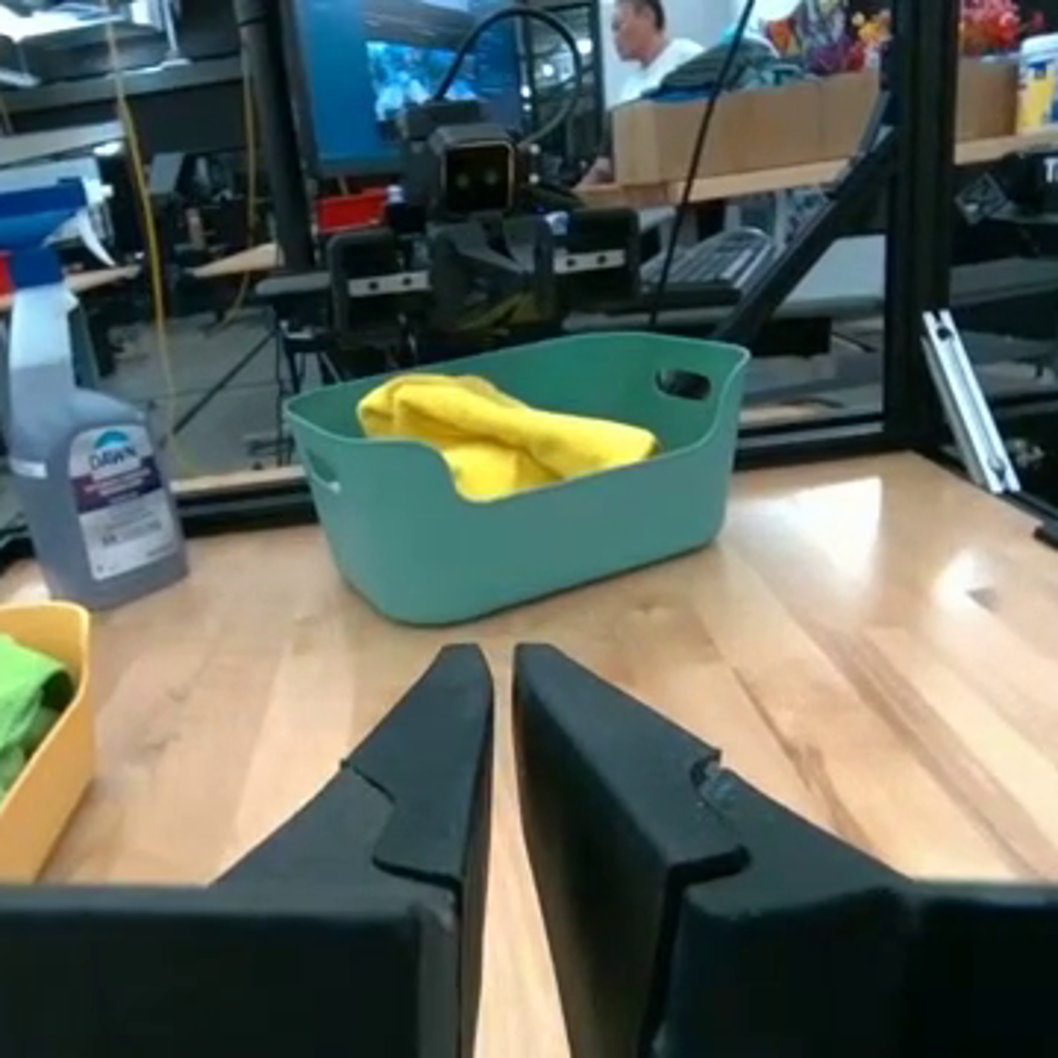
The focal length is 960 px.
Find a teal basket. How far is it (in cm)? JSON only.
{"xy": [445, 556], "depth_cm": 54.4}
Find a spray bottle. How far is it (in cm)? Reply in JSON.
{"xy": [86, 468], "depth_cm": 64.8}
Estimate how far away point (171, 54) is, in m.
5.415
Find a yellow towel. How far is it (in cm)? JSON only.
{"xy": [509, 445], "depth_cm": 59.4}
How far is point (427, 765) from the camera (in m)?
0.075
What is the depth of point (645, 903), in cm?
6.6
